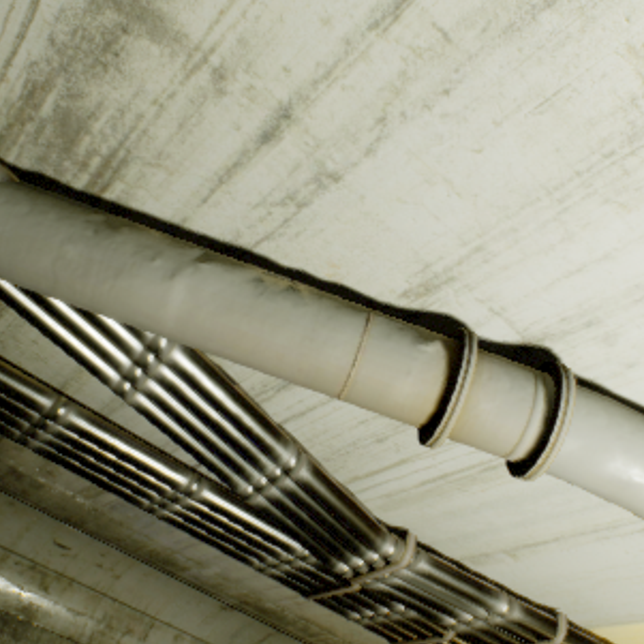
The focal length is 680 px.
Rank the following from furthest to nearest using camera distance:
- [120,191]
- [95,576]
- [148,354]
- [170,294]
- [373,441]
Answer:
[95,576]
[373,441]
[148,354]
[120,191]
[170,294]

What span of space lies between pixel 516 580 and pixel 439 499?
0.70m

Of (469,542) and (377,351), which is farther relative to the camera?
(469,542)

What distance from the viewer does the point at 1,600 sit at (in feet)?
12.3

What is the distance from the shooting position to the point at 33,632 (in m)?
3.81

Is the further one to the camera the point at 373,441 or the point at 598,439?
the point at 373,441

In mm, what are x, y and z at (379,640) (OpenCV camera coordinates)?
(343, 1825, 3941)

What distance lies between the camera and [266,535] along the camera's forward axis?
292 cm

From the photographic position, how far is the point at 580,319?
5.58 ft

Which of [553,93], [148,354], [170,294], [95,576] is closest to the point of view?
[553,93]

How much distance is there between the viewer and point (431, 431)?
172 cm

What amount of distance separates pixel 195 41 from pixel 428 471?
1636mm

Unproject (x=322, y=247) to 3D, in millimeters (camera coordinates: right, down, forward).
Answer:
(5, -192, 1743)

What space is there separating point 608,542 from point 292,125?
76.7 inches

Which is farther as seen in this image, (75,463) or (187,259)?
(75,463)

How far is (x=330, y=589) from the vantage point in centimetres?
319

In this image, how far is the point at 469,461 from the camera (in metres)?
2.31

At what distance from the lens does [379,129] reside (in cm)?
144

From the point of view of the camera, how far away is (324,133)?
149 cm

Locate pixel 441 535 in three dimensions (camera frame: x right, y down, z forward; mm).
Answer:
(495, 868, 2775)

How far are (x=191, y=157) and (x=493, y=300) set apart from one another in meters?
0.82

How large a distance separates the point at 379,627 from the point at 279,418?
1.67 m

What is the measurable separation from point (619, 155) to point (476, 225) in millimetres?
347
